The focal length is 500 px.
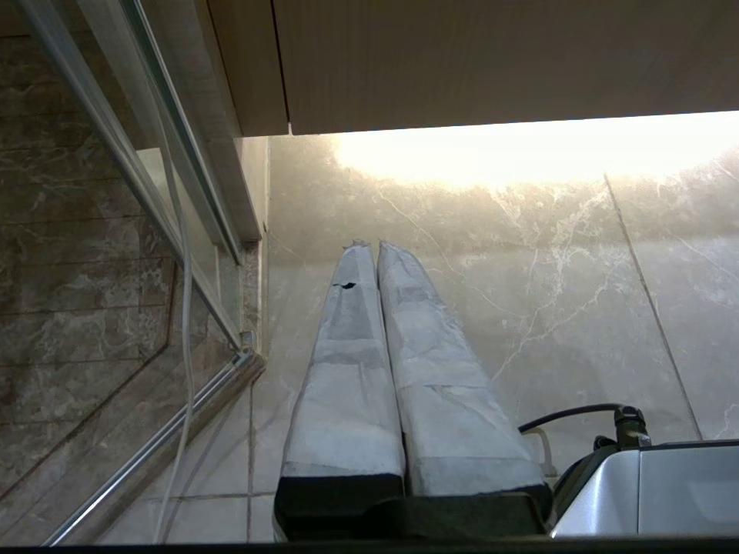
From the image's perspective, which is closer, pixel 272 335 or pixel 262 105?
pixel 262 105

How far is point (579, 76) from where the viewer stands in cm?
54.9

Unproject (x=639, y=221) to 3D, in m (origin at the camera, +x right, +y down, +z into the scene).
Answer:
(0.402, -0.084, 0.794)

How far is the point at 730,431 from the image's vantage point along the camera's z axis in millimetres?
653

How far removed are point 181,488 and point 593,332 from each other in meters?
0.559

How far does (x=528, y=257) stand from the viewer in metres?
0.748

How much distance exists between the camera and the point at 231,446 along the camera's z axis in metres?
0.572

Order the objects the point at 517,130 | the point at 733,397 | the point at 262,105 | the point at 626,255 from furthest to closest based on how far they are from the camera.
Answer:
1. the point at 517,130
2. the point at 626,255
3. the point at 733,397
4. the point at 262,105

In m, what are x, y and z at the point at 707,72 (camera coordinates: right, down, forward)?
(0.362, -0.221, 0.577)

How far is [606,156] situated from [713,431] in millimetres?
434

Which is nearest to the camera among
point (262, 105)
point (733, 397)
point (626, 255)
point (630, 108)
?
point (262, 105)

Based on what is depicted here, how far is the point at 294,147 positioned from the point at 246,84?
0.301 metres

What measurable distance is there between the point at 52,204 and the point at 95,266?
12.7 centimetres

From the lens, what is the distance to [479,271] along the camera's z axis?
2.391ft

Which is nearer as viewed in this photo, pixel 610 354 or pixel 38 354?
pixel 38 354

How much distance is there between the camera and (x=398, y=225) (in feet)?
2.463

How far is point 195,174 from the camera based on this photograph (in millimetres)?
477

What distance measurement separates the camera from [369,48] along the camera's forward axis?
0.480 meters

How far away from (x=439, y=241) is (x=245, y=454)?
0.396 m

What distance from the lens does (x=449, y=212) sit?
0.770 metres

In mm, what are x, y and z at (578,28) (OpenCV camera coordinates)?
(196, -236, 497)

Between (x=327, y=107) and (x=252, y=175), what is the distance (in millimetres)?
131

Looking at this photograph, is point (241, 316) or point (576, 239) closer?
point (241, 316)
